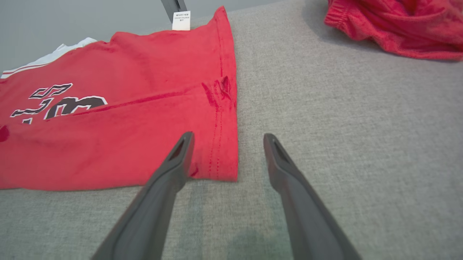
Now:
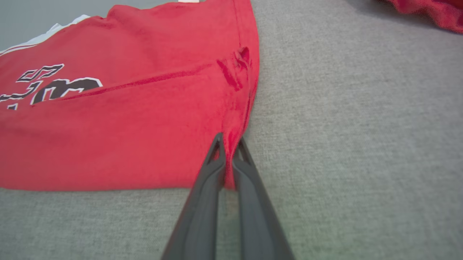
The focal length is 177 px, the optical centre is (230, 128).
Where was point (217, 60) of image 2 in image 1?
[202, 83]
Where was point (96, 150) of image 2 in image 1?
[102, 156]
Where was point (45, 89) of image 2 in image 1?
[57, 106]
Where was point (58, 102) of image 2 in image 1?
[69, 117]
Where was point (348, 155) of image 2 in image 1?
[299, 157]
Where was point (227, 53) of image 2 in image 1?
[211, 78]
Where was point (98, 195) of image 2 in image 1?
[104, 192]
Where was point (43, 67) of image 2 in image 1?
[53, 85]
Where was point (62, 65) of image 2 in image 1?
[71, 84]
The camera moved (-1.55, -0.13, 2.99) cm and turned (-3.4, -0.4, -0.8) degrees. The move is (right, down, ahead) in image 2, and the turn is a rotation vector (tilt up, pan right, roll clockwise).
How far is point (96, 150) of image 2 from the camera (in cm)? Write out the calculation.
Match in image 1: (102, 156)
Lens distortion: small
With the camera's turn undone = (102, 156) rotated by (3.4, 0.4, 0.8) degrees = (104, 143)
Disparity in x = 104 - 96 = 8 px, too small to triangulate
Estimated depth ≈ 11.8 cm
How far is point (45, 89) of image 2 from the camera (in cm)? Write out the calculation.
Match in image 1: (57, 106)
Lens distortion: too large to triangulate
Estimated depth ≈ 16.4 cm
